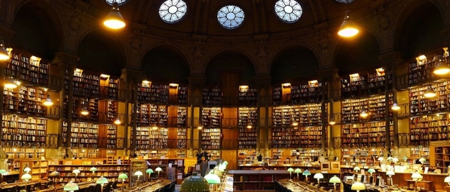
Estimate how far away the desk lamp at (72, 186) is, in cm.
847.7
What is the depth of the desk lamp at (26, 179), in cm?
1118.0
